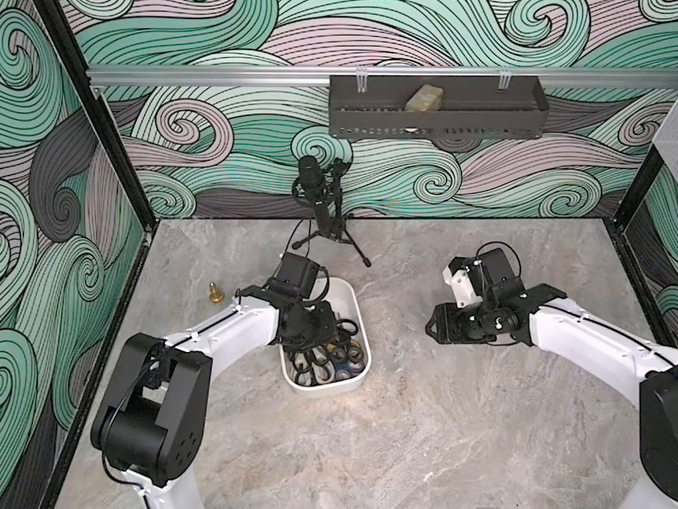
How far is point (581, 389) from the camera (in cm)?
94.7
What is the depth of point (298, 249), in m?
1.179
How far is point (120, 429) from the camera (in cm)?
49.2
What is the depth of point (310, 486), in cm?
83.6
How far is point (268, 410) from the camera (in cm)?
92.4
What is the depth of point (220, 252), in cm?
118.0
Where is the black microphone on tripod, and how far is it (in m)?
(319, 182), 0.982 m
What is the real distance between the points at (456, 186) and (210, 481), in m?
0.826
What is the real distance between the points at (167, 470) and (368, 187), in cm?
84.5
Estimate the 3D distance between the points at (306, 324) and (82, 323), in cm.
50.4
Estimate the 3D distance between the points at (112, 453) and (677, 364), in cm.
56.7
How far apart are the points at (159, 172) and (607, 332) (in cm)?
101.9
